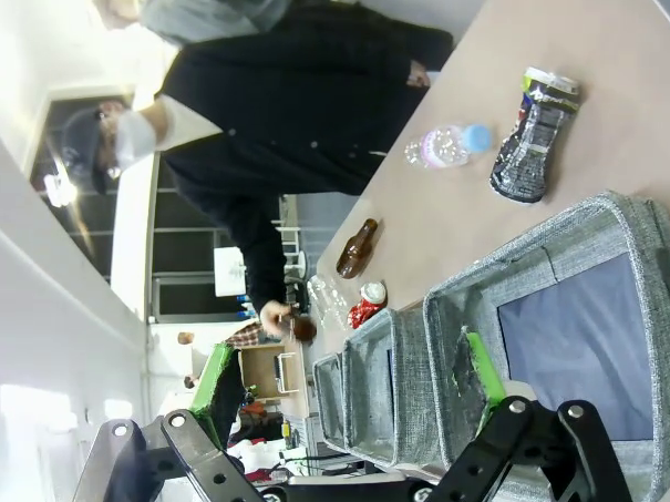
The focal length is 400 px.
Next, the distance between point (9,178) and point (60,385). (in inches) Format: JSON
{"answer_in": 62.5}
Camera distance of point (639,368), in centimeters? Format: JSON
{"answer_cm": 25.3}
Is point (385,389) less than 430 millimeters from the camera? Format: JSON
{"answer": false}
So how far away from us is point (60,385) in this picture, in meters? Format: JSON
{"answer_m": 2.510}
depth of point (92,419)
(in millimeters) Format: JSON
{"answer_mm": 2913}
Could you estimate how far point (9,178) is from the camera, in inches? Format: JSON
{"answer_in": 82.1}
